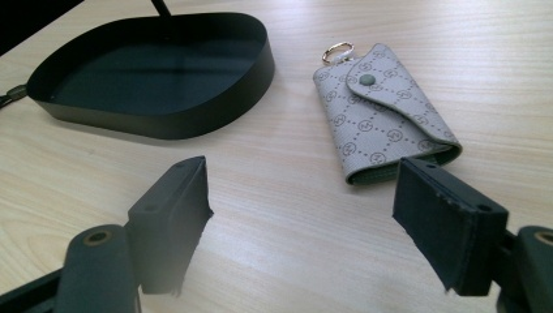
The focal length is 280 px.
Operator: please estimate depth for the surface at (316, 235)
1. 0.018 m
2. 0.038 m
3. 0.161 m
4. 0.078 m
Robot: 3
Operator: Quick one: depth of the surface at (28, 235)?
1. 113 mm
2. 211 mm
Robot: 2
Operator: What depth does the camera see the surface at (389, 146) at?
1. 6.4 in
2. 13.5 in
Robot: 1
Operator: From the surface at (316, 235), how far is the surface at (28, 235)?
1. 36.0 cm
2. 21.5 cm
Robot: 2
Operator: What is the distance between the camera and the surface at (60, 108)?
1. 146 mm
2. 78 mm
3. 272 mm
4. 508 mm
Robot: 3
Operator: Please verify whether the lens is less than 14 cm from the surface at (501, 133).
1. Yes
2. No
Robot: 2
